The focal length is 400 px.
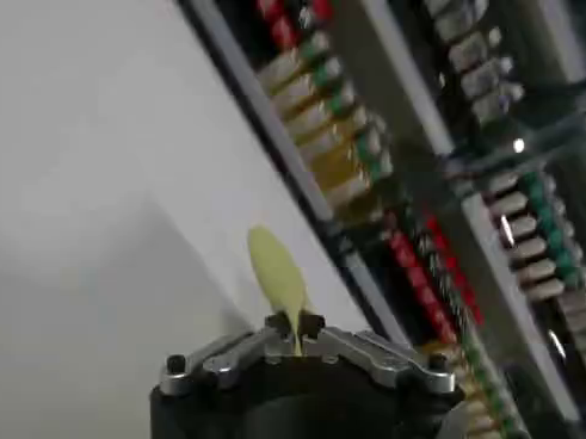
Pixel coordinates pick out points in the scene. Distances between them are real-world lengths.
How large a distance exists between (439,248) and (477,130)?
341 mm

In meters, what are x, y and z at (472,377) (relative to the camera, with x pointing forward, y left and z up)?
(1.280, -0.571, -0.506)

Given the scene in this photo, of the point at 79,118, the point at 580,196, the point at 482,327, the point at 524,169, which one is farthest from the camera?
the point at 482,327

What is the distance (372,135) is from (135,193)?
0.921 m

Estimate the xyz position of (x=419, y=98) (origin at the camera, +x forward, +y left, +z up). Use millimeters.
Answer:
(1011, -317, 304)

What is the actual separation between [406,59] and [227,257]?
34.45 inches

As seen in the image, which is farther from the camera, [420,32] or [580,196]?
[580,196]

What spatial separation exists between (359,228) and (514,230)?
1.530 ft

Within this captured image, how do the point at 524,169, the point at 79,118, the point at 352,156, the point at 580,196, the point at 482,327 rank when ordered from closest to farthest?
the point at 79,118 < the point at 524,169 < the point at 352,156 < the point at 580,196 < the point at 482,327

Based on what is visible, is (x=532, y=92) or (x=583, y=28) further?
(x=532, y=92)

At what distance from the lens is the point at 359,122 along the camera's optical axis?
1.053 m

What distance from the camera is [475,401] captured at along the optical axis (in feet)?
4.279

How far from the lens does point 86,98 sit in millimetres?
248

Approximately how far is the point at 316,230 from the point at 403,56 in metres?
0.497

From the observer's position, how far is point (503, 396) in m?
1.299

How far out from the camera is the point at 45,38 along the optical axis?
0.240 meters

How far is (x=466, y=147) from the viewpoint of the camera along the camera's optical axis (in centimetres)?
104.4

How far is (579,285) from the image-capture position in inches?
46.23

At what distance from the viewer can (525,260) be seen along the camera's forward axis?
46.32 inches

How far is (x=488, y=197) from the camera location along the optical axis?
1.126 meters

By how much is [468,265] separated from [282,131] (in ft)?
2.943

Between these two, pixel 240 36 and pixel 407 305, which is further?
pixel 407 305

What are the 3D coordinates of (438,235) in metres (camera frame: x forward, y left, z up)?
(1.159, -0.418, -0.047)
